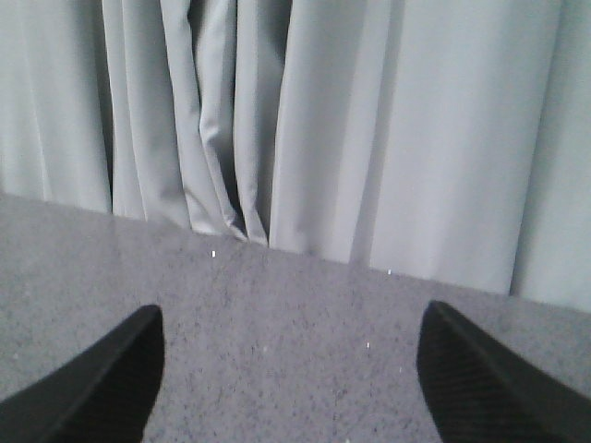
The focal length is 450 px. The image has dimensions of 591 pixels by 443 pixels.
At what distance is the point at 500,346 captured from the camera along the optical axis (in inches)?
3.61

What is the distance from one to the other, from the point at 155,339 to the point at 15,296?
0.42m

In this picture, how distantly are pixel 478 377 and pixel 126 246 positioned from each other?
0.53 metres

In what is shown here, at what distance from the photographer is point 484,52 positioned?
450 millimetres

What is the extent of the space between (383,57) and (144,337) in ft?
1.57

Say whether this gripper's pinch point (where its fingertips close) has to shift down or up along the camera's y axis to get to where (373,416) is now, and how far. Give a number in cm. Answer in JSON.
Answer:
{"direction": "down", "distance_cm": 12.0}

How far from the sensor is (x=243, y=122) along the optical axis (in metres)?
0.53

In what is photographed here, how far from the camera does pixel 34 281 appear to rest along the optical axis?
0.47 metres

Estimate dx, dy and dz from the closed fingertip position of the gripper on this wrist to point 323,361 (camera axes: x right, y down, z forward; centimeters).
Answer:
(2.0, 9.7, 27.2)

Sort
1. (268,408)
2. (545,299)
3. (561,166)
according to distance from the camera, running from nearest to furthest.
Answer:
(268,408)
(561,166)
(545,299)

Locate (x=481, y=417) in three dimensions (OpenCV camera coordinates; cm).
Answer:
(3.4, 3.8, 8.4)

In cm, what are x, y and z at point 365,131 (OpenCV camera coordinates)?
(7.8, -9.5, 53.6)

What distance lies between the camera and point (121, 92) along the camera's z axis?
56.2cm

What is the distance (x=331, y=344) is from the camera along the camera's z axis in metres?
0.41

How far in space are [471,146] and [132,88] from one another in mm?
395

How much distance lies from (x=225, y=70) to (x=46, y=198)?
1.170 ft

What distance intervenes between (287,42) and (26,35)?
0.34m

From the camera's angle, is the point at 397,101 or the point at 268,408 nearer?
the point at 268,408

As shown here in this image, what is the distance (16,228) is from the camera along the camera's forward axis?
0.58 meters

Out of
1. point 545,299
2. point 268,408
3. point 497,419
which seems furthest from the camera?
point 545,299

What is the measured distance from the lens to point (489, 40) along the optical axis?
1.457ft

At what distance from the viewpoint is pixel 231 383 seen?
35.7 centimetres

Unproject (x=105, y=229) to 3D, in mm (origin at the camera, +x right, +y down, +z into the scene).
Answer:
(-253, 23, 596)

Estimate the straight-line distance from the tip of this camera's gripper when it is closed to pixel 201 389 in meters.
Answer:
0.27

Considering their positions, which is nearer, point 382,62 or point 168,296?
point 168,296

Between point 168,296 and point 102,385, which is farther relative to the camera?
point 168,296

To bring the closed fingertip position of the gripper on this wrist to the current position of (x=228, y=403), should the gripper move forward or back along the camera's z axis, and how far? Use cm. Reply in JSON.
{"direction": "forward", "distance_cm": 22.1}
